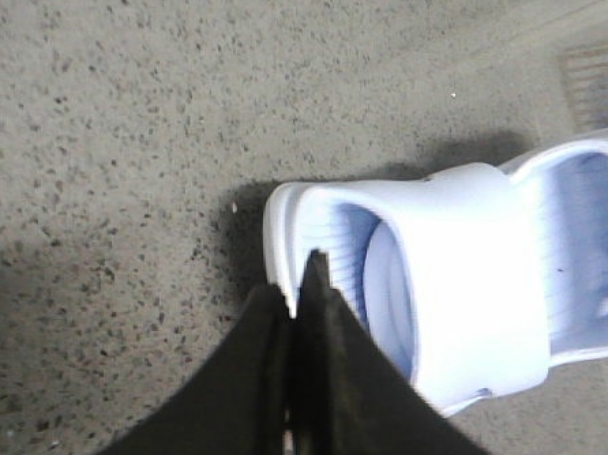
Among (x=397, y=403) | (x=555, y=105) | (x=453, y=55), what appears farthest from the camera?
(x=555, y=105)

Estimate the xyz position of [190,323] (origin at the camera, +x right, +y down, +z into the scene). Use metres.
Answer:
(-0.037, 0.031, 0.219)

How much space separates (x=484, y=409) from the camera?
0.337 meters

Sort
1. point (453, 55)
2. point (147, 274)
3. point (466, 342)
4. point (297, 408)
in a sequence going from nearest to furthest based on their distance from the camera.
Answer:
1. point (297, 408)
2. point (147, 274)
3. point (466, 342)
4. point (453, 55)

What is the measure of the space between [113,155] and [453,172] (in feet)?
0.466

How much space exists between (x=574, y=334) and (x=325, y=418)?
0.849 feet

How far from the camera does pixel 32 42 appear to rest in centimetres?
19.8

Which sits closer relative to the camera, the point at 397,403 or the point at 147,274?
the point at 397,403

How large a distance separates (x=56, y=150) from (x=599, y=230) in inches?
10.02

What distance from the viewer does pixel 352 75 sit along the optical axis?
12.49 inches

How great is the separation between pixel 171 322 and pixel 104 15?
10.3cm

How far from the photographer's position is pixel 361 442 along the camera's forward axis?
73 millimetres

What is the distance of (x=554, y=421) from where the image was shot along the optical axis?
386mm

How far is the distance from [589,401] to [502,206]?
0.719 feet

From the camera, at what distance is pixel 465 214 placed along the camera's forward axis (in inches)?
10.07

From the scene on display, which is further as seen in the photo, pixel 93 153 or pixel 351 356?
pixel 93 153

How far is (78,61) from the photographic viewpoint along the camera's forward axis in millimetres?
208

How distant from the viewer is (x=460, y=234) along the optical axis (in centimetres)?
25.1

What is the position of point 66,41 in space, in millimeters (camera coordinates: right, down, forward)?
(-74, -58, 206)

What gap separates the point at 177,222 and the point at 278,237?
3.5 centimetres

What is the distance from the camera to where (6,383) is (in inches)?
6.86

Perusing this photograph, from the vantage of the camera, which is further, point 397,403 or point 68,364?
point 68,364

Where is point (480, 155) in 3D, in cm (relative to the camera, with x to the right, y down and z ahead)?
(10.5, -4.3, 39.7)
